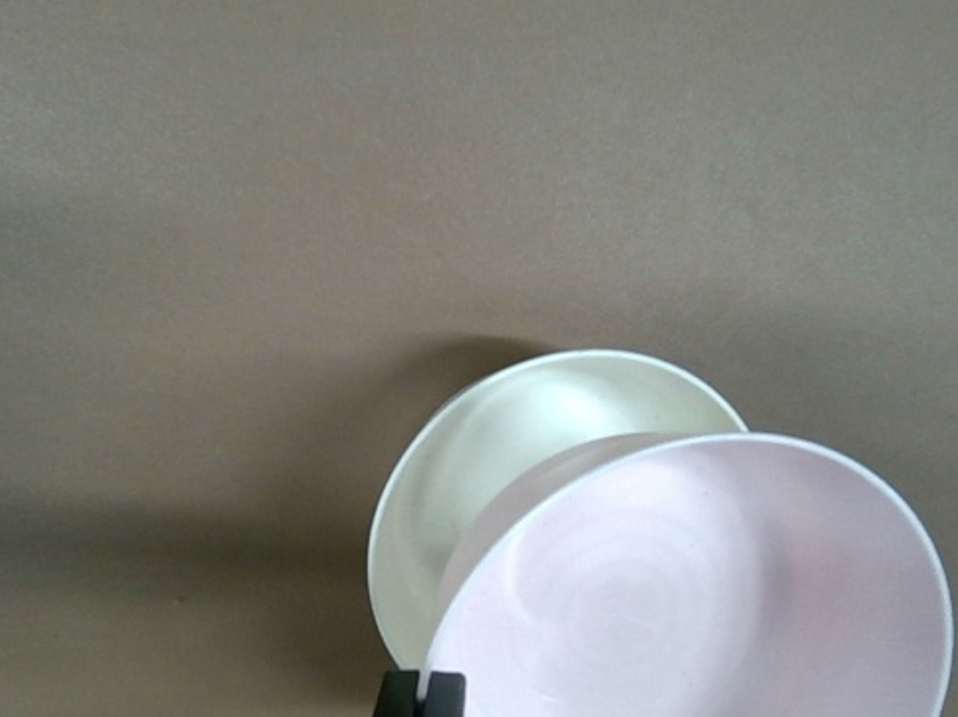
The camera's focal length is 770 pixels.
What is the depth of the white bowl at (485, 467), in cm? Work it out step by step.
Physical span ≈ 11.5 cm
Opposite edges: (369, 581), (666, 364)
Span in the image = √((666 − 369)² + (581 − 364)²) = 368 px
Distance from the camera = focal length × physical span / span in the image = 770 × 11.5 / 368 = 24.1 cm
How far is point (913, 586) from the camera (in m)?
0.165
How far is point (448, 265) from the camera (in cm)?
22.8
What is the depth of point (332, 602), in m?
0.251
